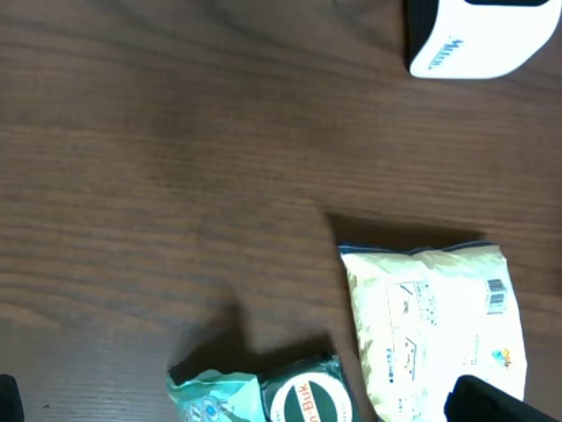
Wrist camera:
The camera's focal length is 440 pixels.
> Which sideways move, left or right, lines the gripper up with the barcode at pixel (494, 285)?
Right
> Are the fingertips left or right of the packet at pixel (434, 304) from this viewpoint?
Left
